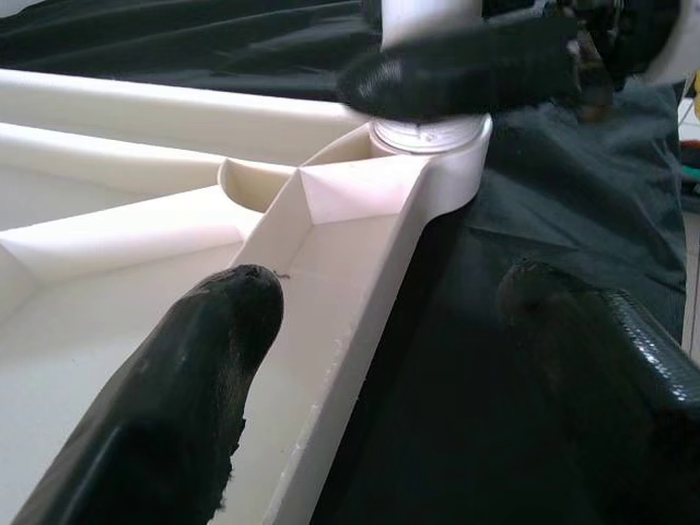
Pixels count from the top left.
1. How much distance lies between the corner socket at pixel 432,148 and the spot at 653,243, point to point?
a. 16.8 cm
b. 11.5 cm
b. 11.5 cm
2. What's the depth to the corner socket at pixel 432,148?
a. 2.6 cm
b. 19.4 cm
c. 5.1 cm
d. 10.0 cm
b. 19.4 cm
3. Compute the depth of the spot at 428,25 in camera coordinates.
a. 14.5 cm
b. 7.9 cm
a. 14.5 cm
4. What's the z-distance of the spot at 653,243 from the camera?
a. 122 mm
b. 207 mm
b. 207 mm
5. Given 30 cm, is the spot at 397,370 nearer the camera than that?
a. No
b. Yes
b. Yes
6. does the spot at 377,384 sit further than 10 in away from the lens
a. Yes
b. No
b. No
